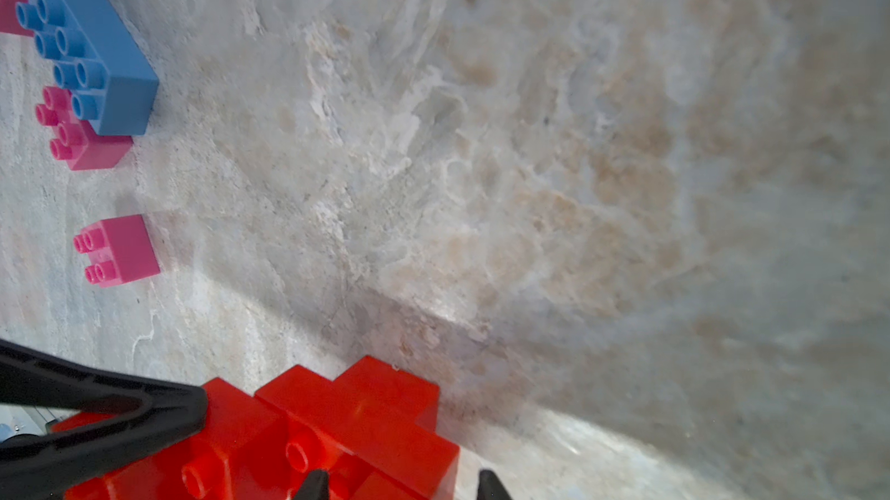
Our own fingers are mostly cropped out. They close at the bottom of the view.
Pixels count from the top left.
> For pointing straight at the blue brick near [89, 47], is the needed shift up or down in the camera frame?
Up
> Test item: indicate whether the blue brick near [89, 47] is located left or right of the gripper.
Left
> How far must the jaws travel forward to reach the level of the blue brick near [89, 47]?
Approx. 10.6 centimetres
